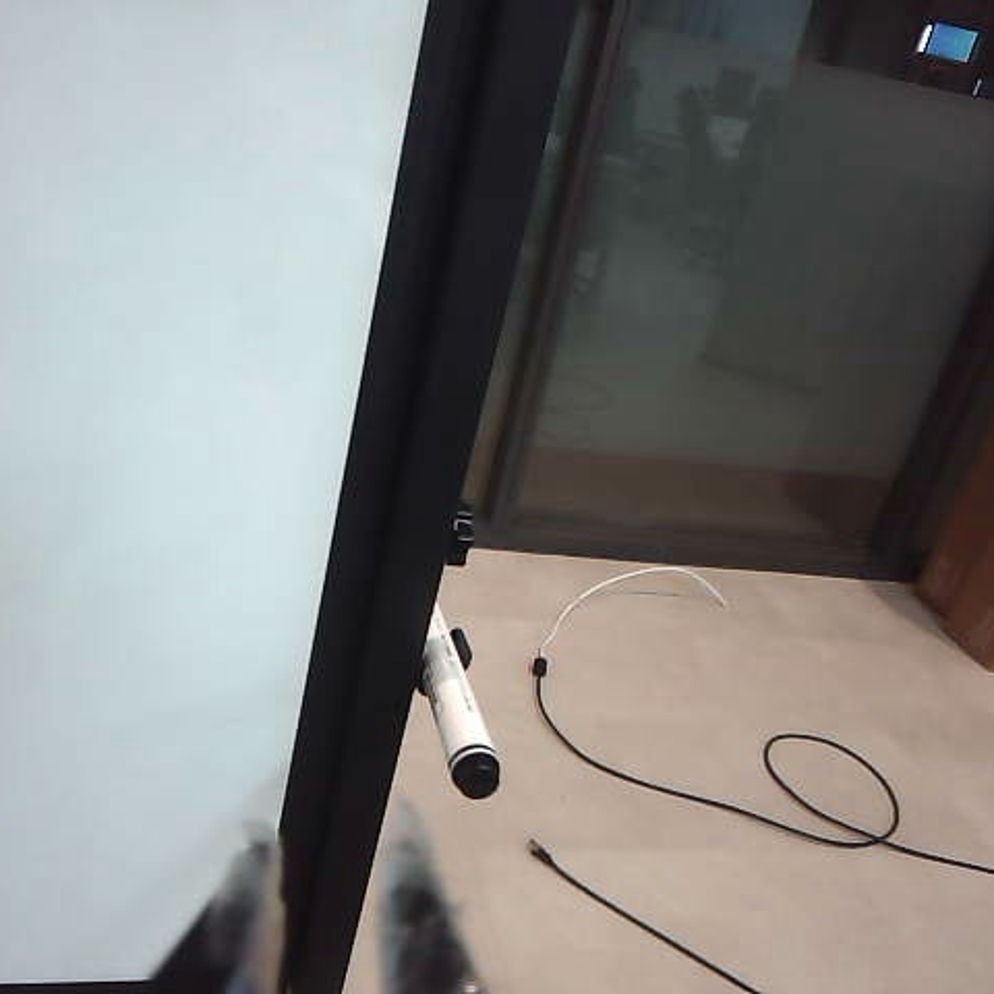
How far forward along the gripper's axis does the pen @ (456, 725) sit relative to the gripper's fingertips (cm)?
Around 15.2cm to go.
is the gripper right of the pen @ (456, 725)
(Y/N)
N
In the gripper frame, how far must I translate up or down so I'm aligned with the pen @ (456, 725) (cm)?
It's 13.5cm down.
